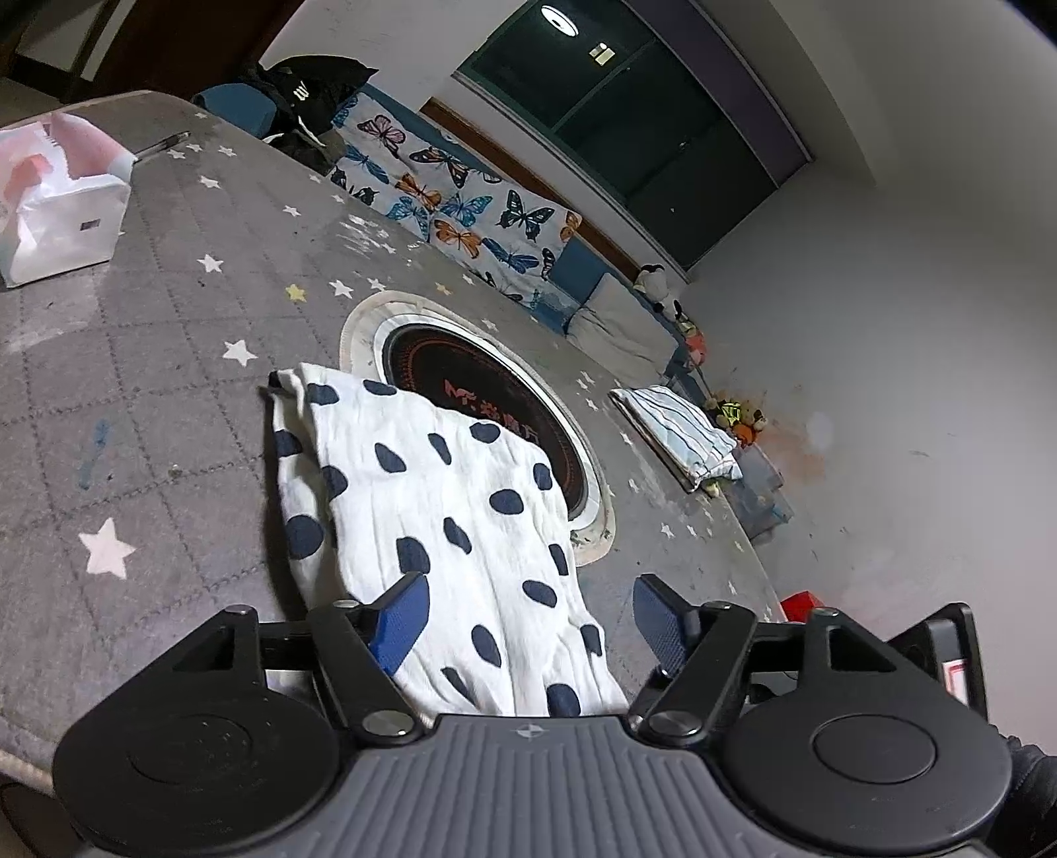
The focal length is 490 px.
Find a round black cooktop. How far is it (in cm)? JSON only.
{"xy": [438, 364], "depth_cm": 43.6}
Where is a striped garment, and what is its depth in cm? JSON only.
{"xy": [702, 451], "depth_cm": 74.8}
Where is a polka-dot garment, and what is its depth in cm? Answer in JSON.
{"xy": [394, 484], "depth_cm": 23.2}
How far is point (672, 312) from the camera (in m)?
2.500
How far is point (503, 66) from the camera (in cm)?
203.6
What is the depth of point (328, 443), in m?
0.217
